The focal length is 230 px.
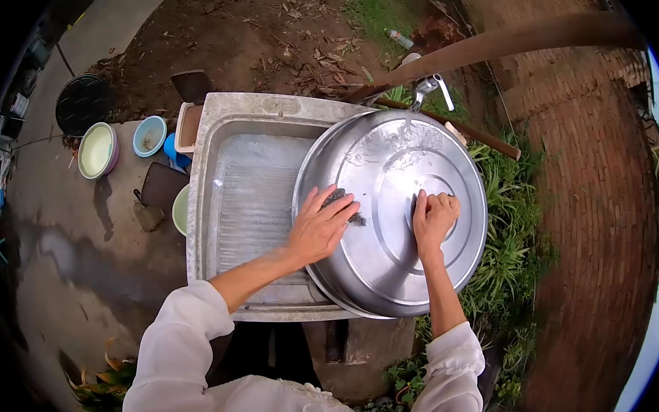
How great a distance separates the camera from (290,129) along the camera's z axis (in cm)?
60.2

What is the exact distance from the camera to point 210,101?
1.634 ft

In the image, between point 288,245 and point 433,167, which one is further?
point 433,167

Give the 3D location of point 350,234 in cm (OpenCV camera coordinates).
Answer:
(3.9, 5.3, 43.1)

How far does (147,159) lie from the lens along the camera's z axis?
3.949 ft

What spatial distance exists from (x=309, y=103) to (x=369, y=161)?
246mm

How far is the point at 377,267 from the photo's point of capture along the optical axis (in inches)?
17.38

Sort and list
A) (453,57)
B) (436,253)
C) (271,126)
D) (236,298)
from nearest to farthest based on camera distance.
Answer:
1. (453,57)
2. (236,298)
3. (436,253)
4. (271,126)

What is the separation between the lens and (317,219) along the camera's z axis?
404 mm

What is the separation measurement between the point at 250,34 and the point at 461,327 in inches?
85.50

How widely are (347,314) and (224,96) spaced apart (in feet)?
2.108

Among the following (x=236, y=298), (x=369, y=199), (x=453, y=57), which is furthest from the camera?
(x=369, y=199)

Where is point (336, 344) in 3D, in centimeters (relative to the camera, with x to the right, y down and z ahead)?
(4.0, 90.6, 133.0)

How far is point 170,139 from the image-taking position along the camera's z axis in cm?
104.5

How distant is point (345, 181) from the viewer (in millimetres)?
446

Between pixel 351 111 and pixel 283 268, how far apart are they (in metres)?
0.437

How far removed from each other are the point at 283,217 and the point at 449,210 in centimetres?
39.5

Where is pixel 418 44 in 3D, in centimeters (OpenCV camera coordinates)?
(16.9, -31.7, 34.6)

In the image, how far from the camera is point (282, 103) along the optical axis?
0.551 metres

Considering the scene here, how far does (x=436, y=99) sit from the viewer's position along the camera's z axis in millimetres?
1688

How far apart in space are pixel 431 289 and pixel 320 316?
28.7 cm

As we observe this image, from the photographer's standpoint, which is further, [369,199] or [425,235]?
[369,199]
